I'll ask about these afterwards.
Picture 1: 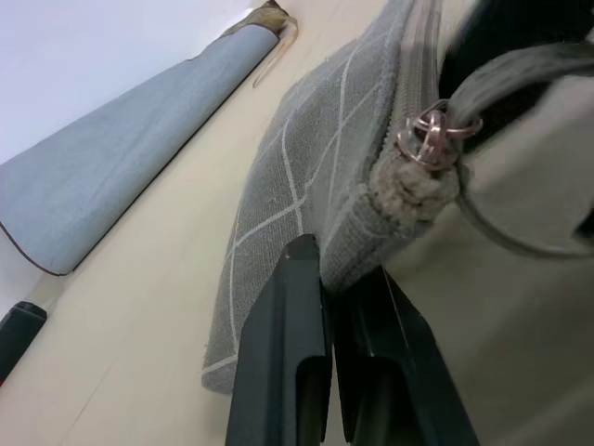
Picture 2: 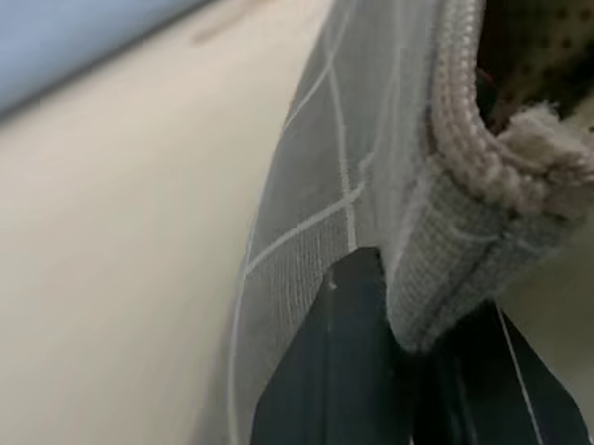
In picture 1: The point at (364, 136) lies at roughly 0.076 m from the camera.
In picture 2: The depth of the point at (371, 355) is 0.065 m.
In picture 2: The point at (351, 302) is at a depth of 0.072 m.
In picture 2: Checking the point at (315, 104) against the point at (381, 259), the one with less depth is the point at (381, 259).
